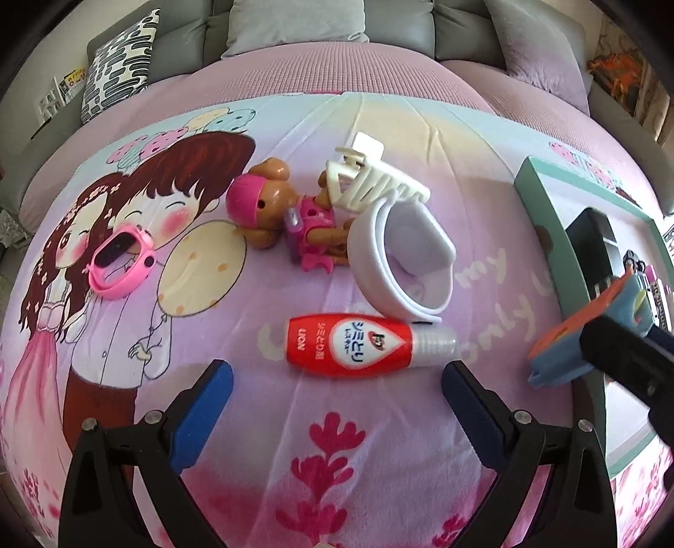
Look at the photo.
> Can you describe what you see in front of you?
I see my gripper over a cartoon-print cloth with a pink watch, a small toy figure, a white claw clip, a white band, a red and white bottle and a tray of items, with a sofa behind.
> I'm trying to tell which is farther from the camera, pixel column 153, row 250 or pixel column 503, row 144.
pixel column 503, row 144
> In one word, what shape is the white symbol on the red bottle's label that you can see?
Teardrop
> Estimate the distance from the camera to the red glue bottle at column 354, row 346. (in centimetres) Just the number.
10.0
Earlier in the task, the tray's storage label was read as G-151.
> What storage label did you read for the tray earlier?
The tray's storage label was G-151.
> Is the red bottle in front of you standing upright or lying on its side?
The red bottle is lying on its side.
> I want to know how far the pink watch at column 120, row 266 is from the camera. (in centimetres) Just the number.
14.3
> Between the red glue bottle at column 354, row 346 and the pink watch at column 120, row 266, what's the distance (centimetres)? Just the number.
17.7
